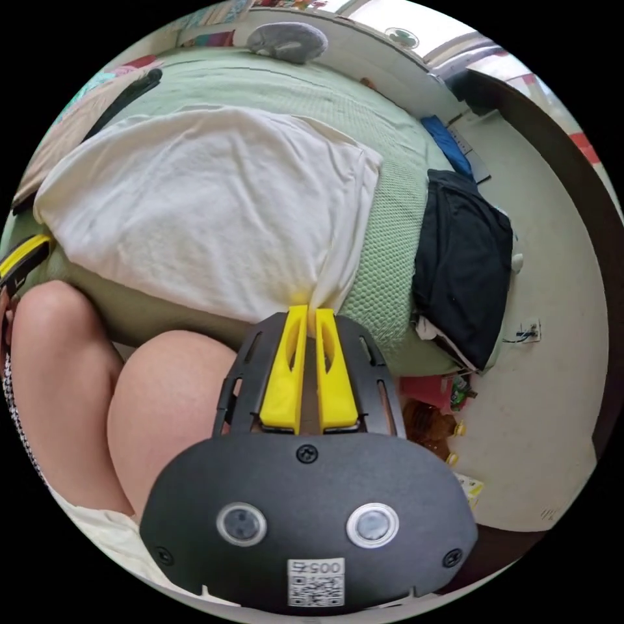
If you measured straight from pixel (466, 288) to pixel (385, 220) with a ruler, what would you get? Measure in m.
0.159

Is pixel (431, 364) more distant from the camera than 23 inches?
no

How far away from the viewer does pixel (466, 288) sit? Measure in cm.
21.4

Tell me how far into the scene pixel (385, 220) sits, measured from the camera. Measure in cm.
21.5

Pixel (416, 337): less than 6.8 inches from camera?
no

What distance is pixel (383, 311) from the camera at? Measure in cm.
20.1

